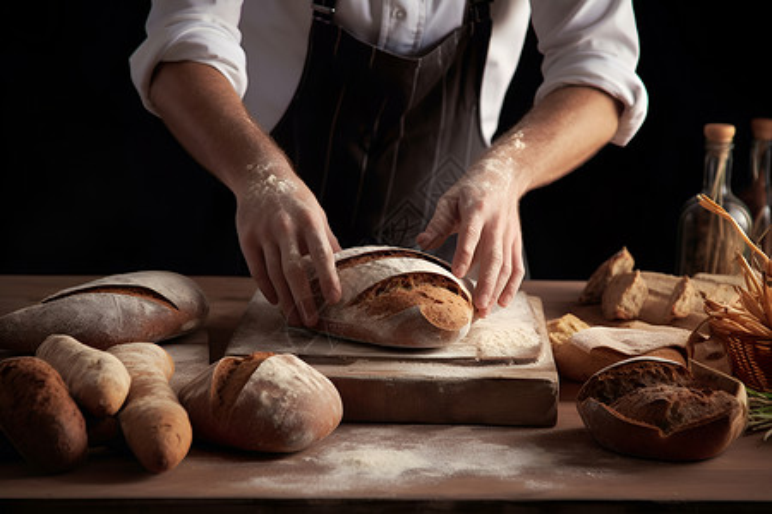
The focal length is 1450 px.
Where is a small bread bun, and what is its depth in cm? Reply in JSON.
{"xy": [663, 410], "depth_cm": 142.4}
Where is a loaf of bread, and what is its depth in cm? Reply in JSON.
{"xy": [397, 298], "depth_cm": 162.0}
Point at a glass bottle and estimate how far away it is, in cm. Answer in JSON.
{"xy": [705, 225], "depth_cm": 198.5}
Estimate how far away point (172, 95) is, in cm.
190.0
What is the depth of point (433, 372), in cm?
155.2
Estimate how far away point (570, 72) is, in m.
1.999
